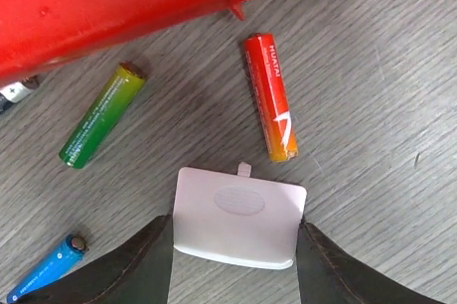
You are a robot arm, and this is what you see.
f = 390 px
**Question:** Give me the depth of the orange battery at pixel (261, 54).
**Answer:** About 12.7 centimetres from the camera.

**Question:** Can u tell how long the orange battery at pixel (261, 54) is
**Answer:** Around 4.3 centimetres, longest side.

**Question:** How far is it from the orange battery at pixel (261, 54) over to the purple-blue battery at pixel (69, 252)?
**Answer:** Roughly 10.5 centimetres.

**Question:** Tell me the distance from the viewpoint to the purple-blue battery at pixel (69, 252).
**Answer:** Approximately 15.3 centimetres.

